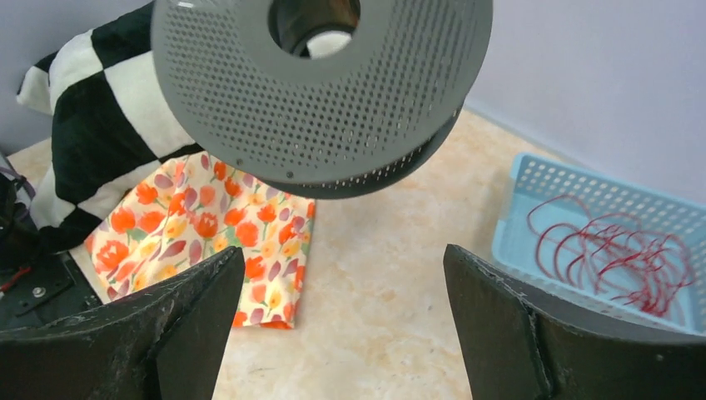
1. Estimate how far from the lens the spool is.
19.5 centimetres
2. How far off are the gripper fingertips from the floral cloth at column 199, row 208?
42.3 centimetres
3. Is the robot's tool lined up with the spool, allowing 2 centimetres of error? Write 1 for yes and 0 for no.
1
